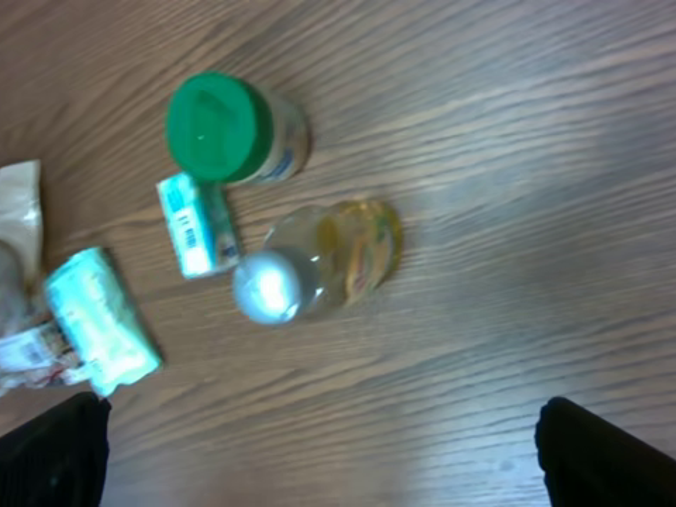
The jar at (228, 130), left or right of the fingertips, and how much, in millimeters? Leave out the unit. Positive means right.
-65
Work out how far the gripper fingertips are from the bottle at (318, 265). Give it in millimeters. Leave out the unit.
114
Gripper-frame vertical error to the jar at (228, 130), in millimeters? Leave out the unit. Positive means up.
+24
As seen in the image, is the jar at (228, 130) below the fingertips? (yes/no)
no
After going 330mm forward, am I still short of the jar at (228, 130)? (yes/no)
no
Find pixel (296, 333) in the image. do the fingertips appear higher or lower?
lower
